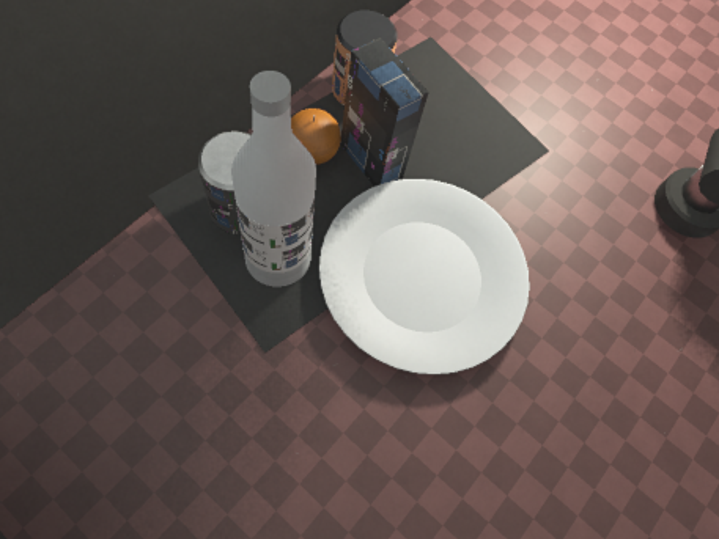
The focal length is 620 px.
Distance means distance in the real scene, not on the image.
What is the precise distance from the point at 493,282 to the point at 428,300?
81 mm

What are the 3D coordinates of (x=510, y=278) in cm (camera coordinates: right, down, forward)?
(17.6, 1.1, 73.1)

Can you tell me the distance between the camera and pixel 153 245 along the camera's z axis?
2.366ft

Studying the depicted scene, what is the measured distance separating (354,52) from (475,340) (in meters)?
0.338

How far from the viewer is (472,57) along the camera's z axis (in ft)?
2.905

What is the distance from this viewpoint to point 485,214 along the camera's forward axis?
29.88 inches

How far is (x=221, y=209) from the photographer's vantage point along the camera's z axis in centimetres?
68.2

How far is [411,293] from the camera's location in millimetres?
723

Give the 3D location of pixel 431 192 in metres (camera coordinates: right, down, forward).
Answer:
(0.089, -0.095, 0.766)

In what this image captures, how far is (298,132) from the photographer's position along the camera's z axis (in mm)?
733

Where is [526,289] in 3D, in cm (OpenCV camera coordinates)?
(19.2, 2.3, 72.0)

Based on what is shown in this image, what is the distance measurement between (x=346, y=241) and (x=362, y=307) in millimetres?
82

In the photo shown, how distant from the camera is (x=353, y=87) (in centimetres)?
68.6

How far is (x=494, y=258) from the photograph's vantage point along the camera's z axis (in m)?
0.744

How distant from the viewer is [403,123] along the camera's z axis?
2.160 feet
